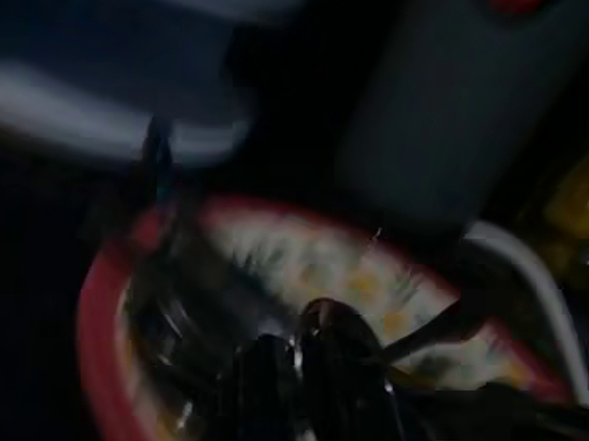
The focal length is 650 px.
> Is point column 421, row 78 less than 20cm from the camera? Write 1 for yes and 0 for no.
0
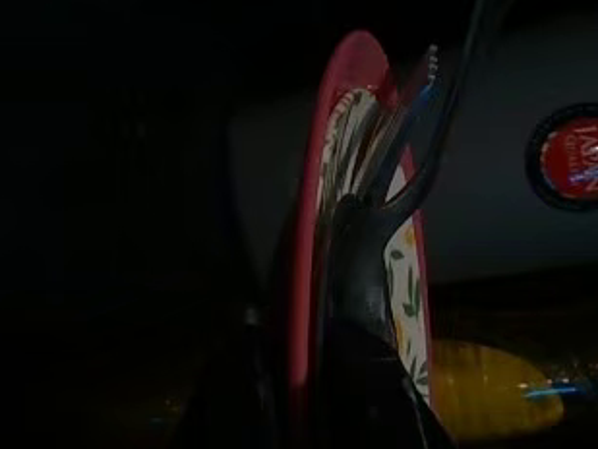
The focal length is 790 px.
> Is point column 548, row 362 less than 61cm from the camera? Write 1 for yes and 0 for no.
1
